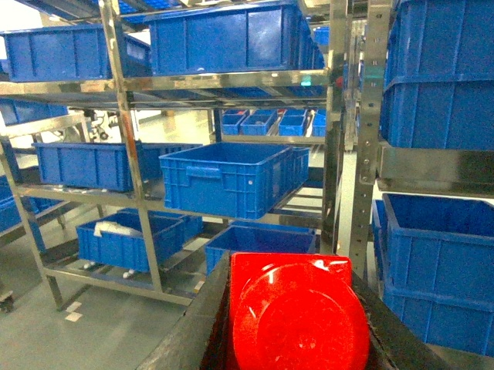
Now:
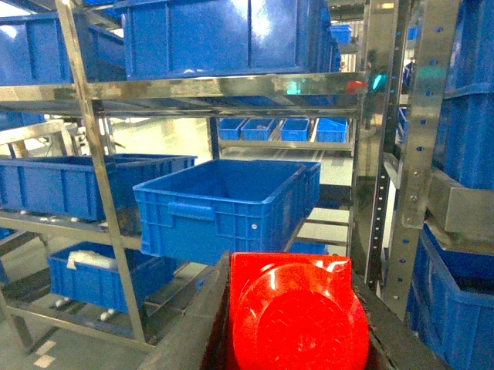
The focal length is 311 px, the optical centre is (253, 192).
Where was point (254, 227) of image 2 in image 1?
[250, 182]
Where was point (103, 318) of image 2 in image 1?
[125, 276]
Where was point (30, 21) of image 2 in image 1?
[76, 30]
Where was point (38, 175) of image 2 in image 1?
[75, 154]
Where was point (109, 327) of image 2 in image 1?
[131, 282]
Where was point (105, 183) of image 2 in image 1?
[134, 157]
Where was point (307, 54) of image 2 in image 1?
[289, 56]
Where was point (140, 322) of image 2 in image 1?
[159, 276]
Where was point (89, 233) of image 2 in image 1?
[117, 200]
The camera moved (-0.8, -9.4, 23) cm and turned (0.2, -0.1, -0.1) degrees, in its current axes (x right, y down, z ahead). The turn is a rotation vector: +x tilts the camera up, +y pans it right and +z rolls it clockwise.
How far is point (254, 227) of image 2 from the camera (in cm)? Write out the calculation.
Match in image 1: (250, 182)
Lens distortion: small
Without the rotation = (250, 182) rotated by (-0.2, 0.1, 0.1) degrees = (251, 183)
Disparity in y = 183 - 227 = -44 px
Pixels from centre = 183 - 192 = -9 px
Depth = (focal length × move down - pixels from centre × move ahead) / disparity = (311 × (-9.4) - (-9) × 23) / (-44) = (-2923.4 - (-207)) / (-44) = -2716.4 / (-44) = 61.7 cm
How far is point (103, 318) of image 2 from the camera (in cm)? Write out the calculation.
Match in image 1: (125, 276)
Lens distortion: small
Without the rotation = (125, 276) rotated by (-0.2, 0.1, 0.1) degrees = (125, 277)
Disparity in y = 277 - 318 = -41 px
Pixels from centre = 277 - 192 = 85 px
Depth = (focal length × move down - pixels from centre × move ahead) / disparity = (311 × (-9.4) - 85 × 23) / (-41) = (-2923.4 - 1955) / (-41) = -4878.4 / (-41) = 119.0 cm
